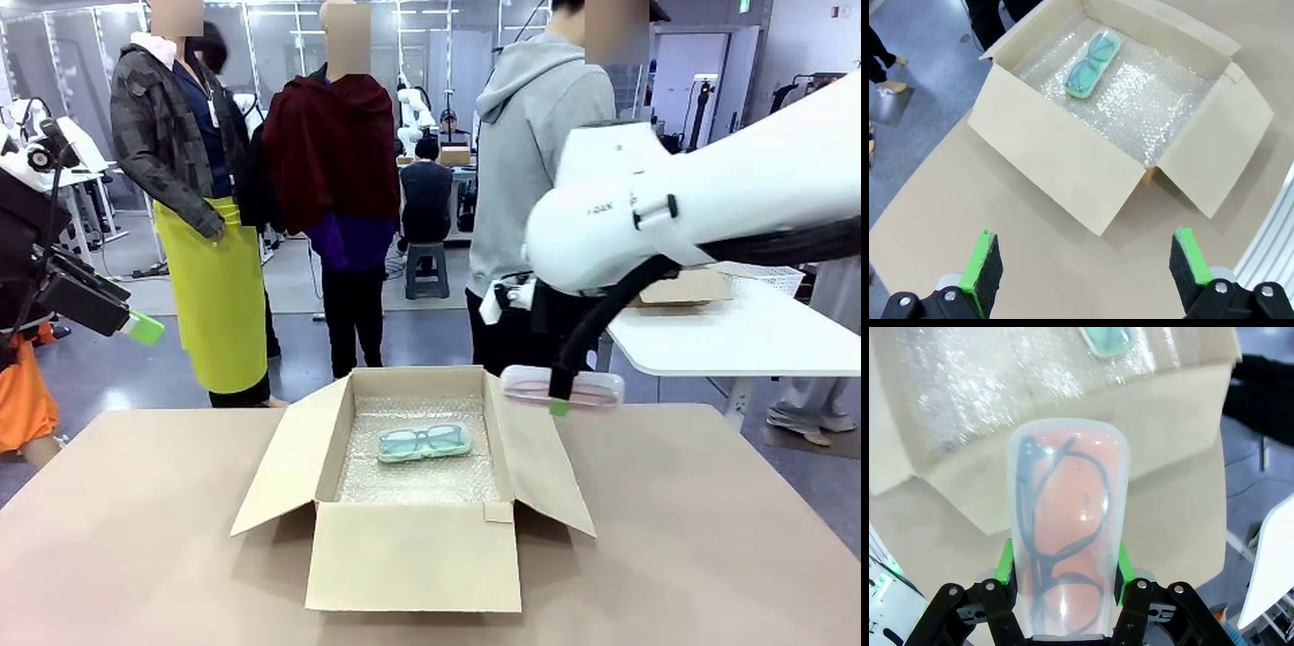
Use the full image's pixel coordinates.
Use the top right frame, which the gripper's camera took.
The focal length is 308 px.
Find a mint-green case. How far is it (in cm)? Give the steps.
Location: (1094, 63)
Edges: (1082, 59), (1104, 72)
Size in pixels = √((1104 − 1082)² + (72 − 59)²) = 26 px
True size ≈ 5.0 cm
Depth = focal length × true size / size in pixels = 308 × 5.0 / 26 = 59.2 cm
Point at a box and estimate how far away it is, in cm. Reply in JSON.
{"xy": [1055, 163], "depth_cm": 48.5}
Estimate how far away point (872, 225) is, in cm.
159.2
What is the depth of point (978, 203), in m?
0.550
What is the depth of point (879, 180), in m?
1.704
